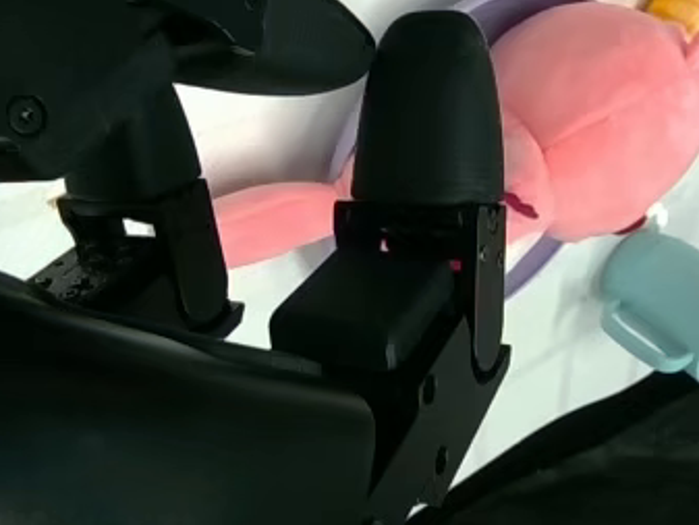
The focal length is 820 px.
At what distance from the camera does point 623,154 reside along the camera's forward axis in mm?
326

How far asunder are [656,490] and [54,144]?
3.173 ft

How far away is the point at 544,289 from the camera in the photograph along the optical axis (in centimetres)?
53.8

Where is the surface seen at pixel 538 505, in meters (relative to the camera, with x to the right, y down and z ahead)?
(0.210, 0.268, 0.910)

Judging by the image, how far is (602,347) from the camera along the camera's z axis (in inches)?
24.67

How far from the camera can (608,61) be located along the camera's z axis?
1.056ft

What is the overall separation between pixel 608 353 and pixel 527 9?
352 mm

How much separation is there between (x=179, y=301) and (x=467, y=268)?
0.044m

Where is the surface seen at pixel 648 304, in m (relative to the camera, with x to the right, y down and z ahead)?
(0.200, 0.028, 0.540)

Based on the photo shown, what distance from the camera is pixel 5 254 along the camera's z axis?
1.014 ft

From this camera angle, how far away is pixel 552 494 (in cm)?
91.9

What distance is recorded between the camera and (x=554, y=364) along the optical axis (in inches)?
23.41

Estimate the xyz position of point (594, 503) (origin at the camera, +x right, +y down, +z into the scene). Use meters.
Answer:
(0.274, 0.269, 0.915)

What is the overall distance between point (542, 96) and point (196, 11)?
10.13 inches

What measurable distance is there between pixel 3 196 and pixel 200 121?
0.258ft

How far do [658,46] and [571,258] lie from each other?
0.233 metres

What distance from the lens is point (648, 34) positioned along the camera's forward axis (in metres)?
0.326

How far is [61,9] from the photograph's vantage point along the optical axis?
80 millimetres
